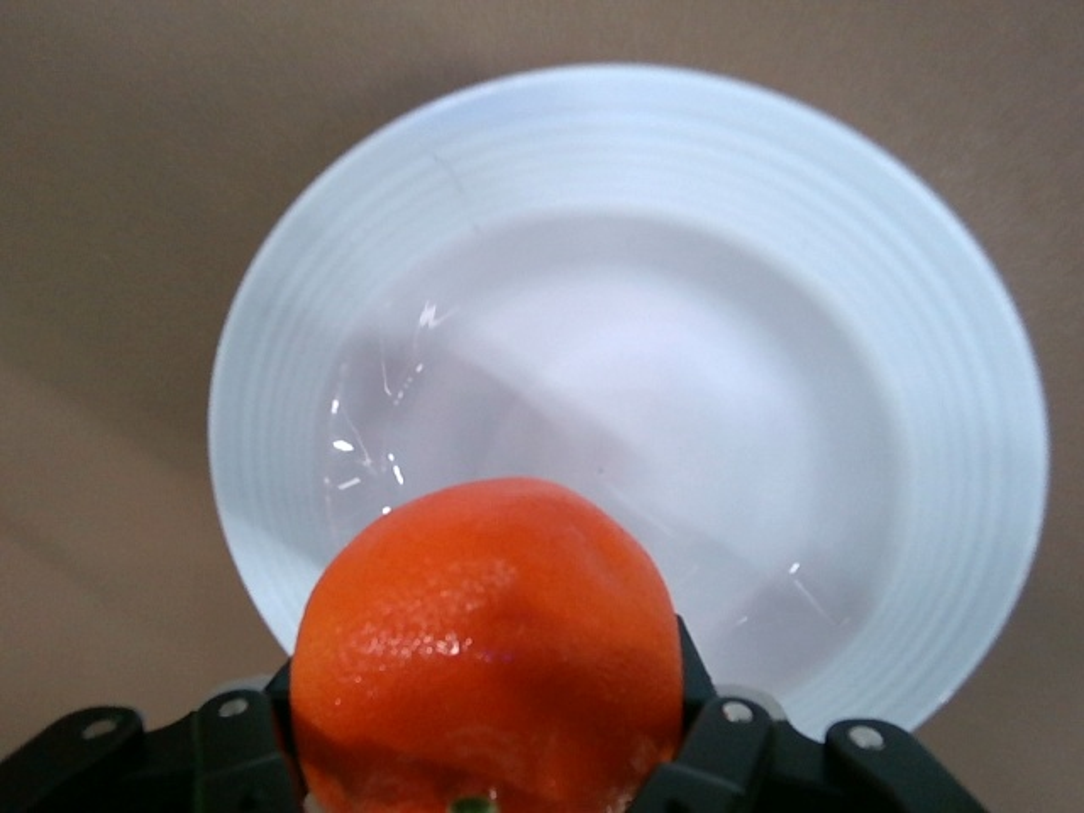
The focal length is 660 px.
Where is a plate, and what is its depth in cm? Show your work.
Pixel: (646, 287)
Opposite edges: (227, 319), (1045, 449)
Size in pixels = √((1045 - 227)² + (449 - 319)²) = 828 px
True size ≈ 20.3 cm
Distance = focal length · true size / size in pixels = 660 · 20.3 / 828 = 16.2 cm
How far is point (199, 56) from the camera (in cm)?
17.8
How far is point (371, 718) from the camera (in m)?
0.102
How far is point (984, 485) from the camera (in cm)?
15.9
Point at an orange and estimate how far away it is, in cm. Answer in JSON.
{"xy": [486, 652], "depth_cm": 10.3}
